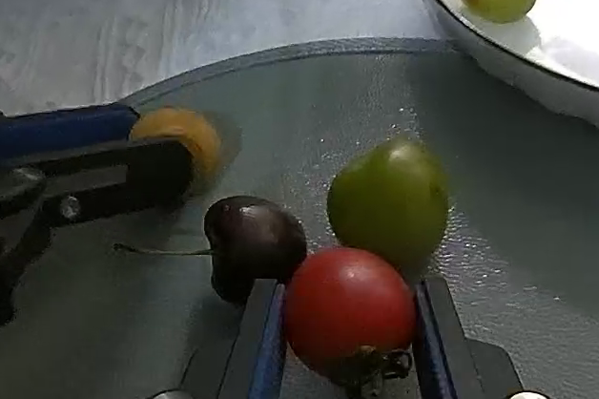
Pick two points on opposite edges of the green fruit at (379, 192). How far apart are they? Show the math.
Real span: about 2.8 cm
Edges: (338, 175), (447, 221)
Span in the image = sqrt((447 - 338)^2 + (221 - 175)^2) = 118 px
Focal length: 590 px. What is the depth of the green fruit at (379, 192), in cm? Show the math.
Distance = focal length * real span / span in the image = 590 * 2.8 / 118 = 14.0 cm
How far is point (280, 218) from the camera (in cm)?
14.3
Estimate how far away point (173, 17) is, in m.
0.245
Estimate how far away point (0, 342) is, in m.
0.147
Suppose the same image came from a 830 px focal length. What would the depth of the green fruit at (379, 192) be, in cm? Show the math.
Distance = focal length * real span / span in the image = 830 * 2.8 / 118 = 19.7 cm
